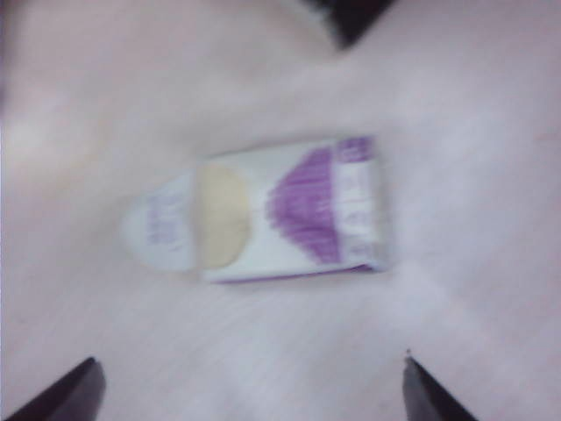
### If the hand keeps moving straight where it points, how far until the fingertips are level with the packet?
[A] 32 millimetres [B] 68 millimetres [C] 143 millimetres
B

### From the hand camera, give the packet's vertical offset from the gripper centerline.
4 millimetres up

